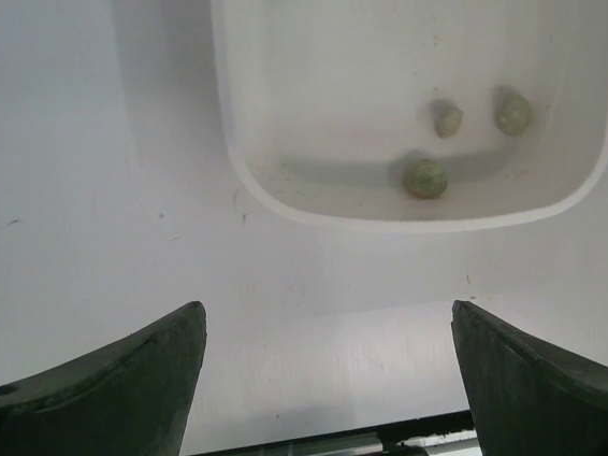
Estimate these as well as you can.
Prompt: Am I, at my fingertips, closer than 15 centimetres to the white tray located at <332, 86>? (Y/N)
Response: N.

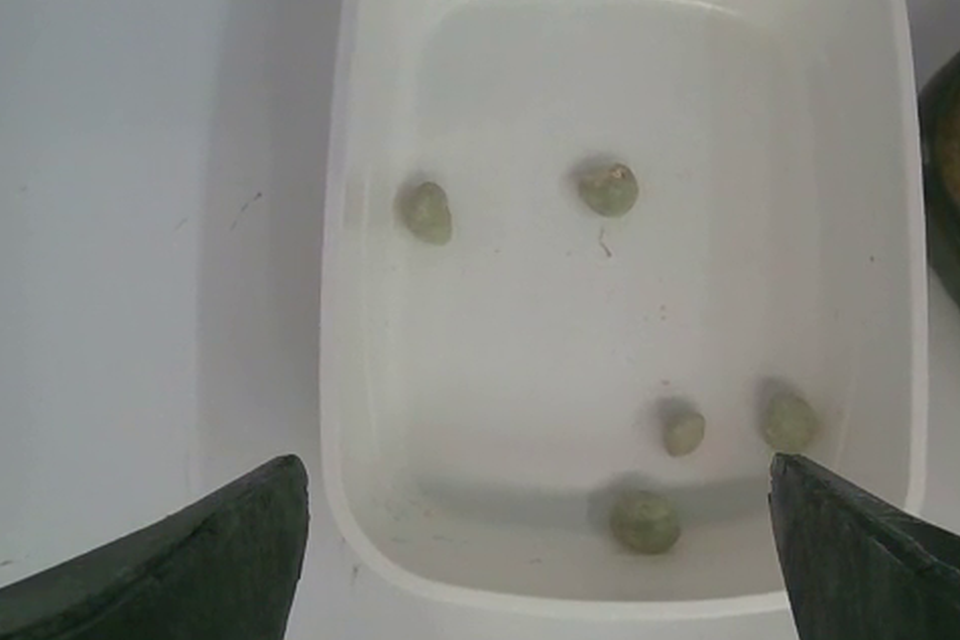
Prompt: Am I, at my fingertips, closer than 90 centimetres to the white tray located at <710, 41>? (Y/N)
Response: Y.

